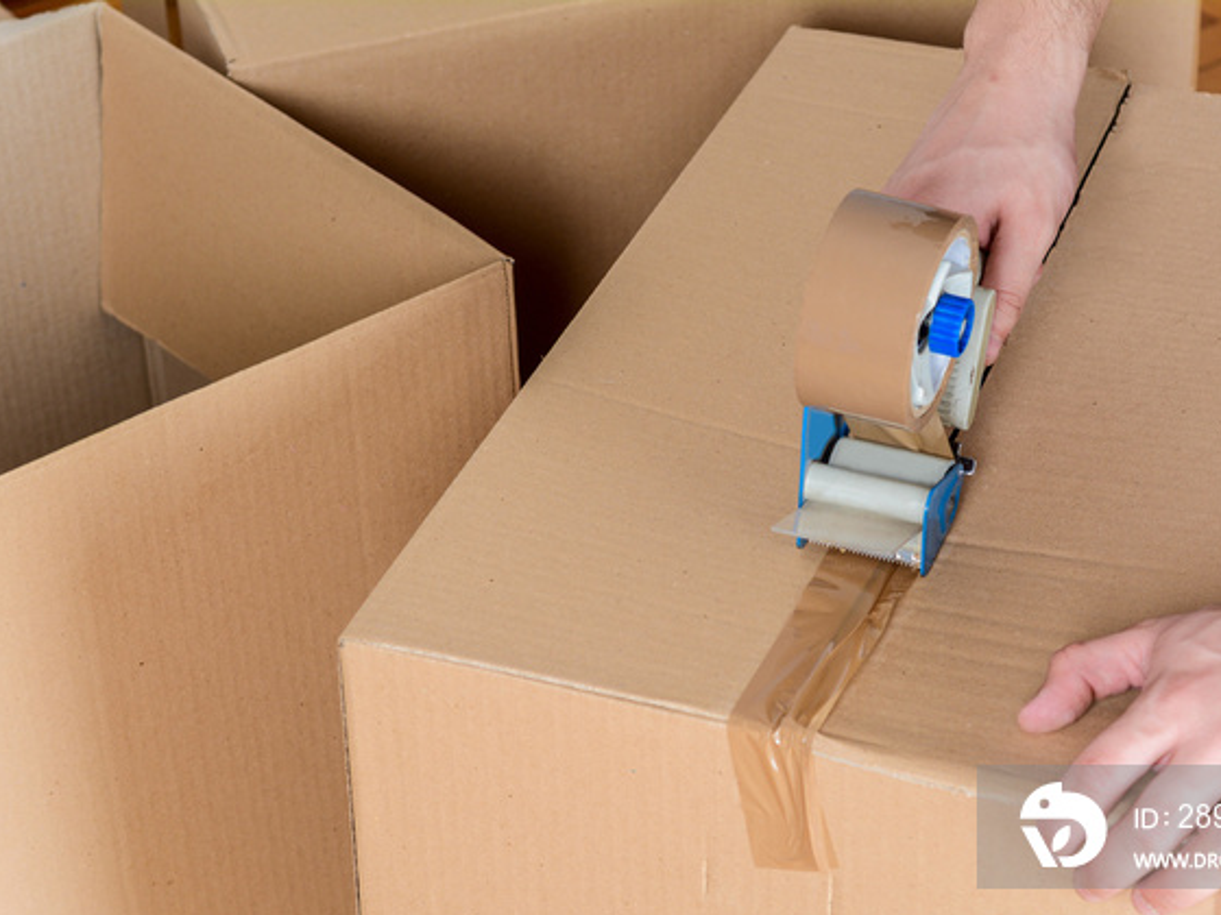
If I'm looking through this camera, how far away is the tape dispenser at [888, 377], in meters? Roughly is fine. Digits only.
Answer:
1.25
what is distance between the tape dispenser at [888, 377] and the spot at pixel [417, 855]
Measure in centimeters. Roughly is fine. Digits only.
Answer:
36
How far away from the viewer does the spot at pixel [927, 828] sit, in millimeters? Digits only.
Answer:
1241
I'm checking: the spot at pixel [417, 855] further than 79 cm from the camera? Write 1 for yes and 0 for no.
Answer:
1
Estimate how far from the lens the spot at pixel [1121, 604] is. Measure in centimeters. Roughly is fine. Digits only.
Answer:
131
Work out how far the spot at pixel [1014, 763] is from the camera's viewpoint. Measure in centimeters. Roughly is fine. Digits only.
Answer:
123
